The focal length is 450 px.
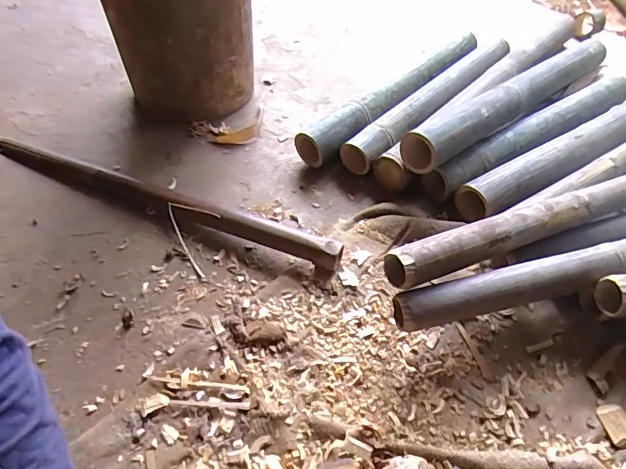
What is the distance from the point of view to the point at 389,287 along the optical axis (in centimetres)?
71.2

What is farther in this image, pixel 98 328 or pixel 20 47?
pixel 20 47

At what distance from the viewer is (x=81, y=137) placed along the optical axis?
2.924 feet

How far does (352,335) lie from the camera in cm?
65.3

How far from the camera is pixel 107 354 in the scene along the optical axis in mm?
637

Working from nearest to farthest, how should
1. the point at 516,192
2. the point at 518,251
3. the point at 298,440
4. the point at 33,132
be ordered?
the point at 298,440 < the point at 518,251 < the point at 516,192 < the point at 33,132

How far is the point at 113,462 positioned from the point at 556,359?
607 millimetres

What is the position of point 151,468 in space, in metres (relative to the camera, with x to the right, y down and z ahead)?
(-0.191, 0.279, 0.547)

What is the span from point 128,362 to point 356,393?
315 millimetres

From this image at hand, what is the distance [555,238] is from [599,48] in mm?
685

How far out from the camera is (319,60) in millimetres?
1092

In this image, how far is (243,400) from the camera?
0.589 m

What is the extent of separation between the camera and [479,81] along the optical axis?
99.0 cm

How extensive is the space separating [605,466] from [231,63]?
874 mm

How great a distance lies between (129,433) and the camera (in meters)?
0.568

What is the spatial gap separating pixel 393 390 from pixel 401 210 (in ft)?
1.051

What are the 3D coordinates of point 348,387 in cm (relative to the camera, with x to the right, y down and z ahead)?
(4.9, 20.7, 60.8)

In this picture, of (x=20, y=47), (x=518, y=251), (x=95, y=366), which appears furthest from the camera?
(x=20, y=47)

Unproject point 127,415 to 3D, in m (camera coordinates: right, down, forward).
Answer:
(-0.233, 0.228, 0.581)

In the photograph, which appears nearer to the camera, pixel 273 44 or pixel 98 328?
pixel 98 328

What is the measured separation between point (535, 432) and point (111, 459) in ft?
1.759

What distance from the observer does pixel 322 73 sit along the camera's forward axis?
3.496 ft

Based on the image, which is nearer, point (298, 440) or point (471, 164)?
point (298, 440)
